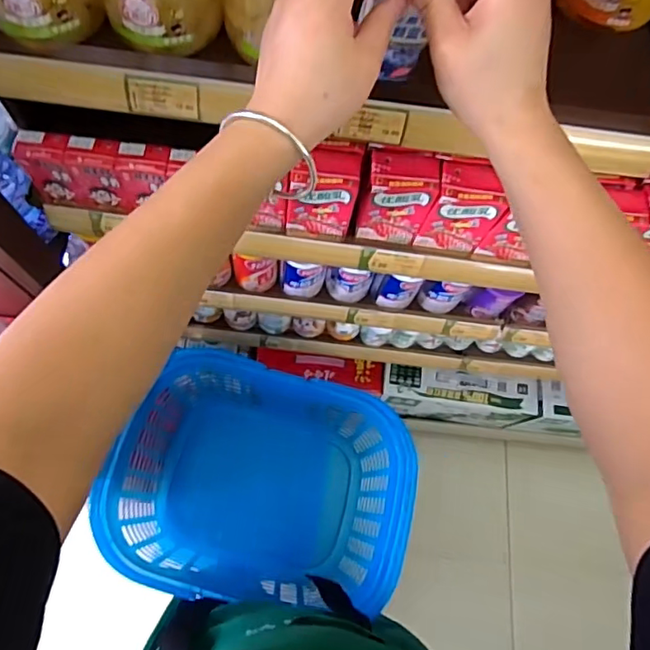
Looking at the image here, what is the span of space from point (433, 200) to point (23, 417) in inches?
15.70

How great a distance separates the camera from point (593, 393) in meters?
0.32

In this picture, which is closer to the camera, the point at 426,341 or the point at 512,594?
the point at 426,341

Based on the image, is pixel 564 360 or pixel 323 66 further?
pixel 564 360

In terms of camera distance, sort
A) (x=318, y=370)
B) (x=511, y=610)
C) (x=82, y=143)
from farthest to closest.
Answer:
1. (x=511, y=610)
2. (x=318, y=370)
3. (x=82, y=143)

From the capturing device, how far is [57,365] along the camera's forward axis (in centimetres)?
27.0

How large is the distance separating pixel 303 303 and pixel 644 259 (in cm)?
55.3

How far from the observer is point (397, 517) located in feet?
2.45

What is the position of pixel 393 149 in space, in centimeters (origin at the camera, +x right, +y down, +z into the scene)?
(6.6, -17.0, 51.9)

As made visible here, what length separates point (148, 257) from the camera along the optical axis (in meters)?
0.29

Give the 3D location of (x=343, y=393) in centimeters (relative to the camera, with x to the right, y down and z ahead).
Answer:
(2.7, 10.4, 83.5)

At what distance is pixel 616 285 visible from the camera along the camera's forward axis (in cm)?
30.9

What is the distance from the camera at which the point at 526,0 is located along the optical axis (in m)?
0.29

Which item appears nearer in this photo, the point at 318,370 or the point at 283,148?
the point at 283,148

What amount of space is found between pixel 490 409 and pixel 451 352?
30.9 cm

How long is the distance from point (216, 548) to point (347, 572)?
22.8cm

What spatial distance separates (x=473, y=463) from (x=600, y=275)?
4.347 ft

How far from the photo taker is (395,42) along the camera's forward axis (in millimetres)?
377

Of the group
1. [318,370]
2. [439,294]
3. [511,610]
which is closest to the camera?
[439,294]

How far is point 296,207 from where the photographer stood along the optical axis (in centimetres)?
55.1

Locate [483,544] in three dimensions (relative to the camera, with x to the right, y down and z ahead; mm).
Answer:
(420, 582, 1497)

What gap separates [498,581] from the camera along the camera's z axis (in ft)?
4.77

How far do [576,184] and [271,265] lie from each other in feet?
1.52
